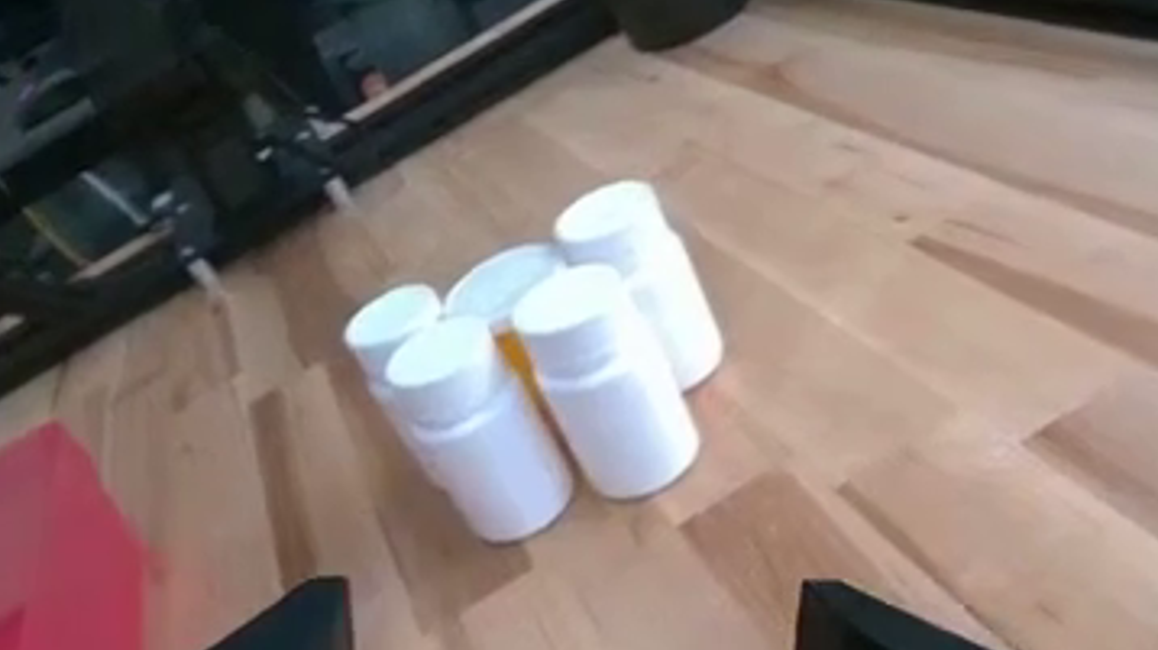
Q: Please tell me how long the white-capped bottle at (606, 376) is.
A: around 7.6cm
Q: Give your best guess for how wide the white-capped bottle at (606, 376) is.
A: around 3.7cm
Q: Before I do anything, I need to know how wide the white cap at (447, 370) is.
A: around 3.7cm
